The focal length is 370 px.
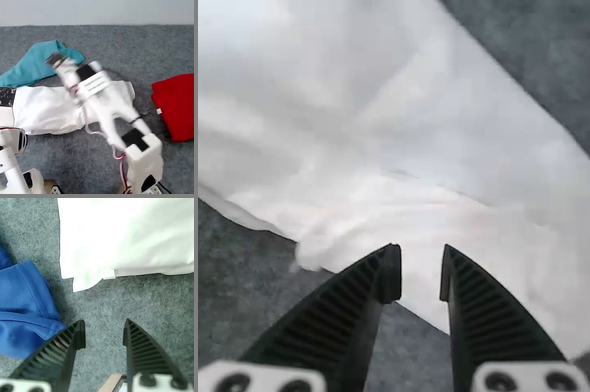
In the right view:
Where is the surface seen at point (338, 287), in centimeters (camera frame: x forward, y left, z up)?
(10.6, 1.6, -2.6)

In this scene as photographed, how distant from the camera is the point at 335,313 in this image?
0.097 metres

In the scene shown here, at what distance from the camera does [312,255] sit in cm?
19.7

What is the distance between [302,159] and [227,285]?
0.084m

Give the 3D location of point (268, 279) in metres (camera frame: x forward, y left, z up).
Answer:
(0.211, 0.069, -0.046)

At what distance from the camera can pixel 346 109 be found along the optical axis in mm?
177

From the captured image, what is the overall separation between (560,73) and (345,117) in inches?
4.24

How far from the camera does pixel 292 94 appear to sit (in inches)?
6.68

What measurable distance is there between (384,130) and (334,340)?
4.67 inches

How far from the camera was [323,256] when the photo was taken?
7.78 inches

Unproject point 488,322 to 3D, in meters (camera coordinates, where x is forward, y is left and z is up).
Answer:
(0.092, -0.024, -0.032)

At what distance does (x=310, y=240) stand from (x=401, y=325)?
0.074m

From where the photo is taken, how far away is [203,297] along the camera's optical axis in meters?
0.214

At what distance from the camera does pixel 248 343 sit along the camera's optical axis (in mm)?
222

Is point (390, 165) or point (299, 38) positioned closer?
point (299, 38)

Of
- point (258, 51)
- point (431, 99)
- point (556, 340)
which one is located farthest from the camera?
point (556, 340)

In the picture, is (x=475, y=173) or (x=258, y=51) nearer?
(x=258, y=51)

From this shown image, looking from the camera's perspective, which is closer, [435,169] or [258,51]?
[258,51]

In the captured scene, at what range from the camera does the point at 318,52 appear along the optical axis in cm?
16.5

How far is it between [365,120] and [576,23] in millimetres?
111

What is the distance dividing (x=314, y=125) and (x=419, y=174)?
2.26 inches

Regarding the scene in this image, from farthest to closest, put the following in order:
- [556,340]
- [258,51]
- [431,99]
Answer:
[556,340]
[431,99]
[258,51]

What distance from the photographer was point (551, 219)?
0.647 feet
